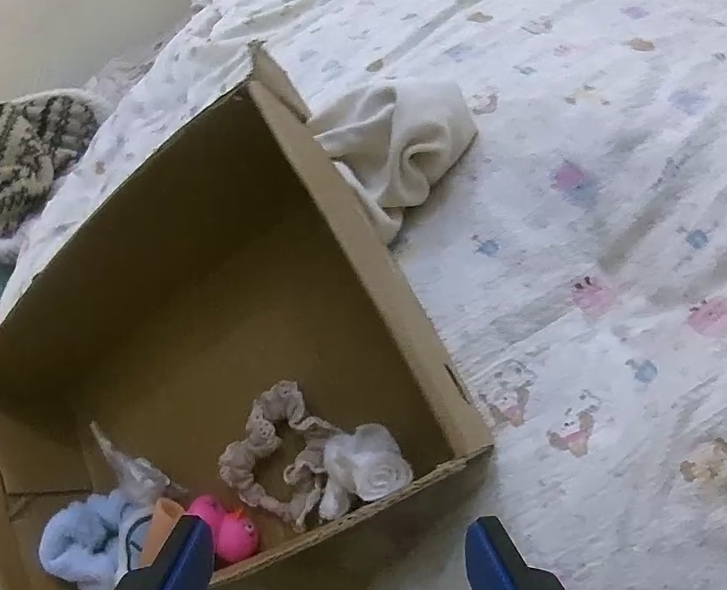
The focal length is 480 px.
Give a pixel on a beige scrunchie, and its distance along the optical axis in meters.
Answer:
(268, 464), 0.253 meters

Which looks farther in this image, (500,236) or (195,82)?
(195,82)

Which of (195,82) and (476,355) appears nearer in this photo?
(476,355)

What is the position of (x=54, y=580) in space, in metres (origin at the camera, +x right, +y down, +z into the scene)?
(-0.202, 0.173, 0.224)

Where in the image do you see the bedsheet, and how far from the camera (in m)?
(700, 173), 0.210 m

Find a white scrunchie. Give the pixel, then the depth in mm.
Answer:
(370,467), 181 mm

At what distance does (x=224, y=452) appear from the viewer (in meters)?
0.266

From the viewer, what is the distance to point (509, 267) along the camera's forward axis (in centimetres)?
25.4

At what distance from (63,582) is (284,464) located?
179mm

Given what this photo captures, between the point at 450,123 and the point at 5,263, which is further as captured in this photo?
the point at 5,263

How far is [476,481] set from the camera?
194mm

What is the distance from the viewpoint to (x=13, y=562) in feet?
0.679

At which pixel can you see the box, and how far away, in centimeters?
[386,299], 15.7 centimeters

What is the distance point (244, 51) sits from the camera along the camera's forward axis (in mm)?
745

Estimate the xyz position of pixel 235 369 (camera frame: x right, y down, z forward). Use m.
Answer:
(-0.076, 0.043, 0.279)

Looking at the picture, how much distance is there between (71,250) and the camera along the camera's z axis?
8.81 inches

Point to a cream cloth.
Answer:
(402, 142)

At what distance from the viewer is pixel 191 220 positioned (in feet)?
0.840

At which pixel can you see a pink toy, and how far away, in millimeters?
(229, 526), 228 millimeters

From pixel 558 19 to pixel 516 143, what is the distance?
0.560 ft

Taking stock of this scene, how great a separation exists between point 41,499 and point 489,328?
1.019 ft

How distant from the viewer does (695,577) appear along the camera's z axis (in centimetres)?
12.4
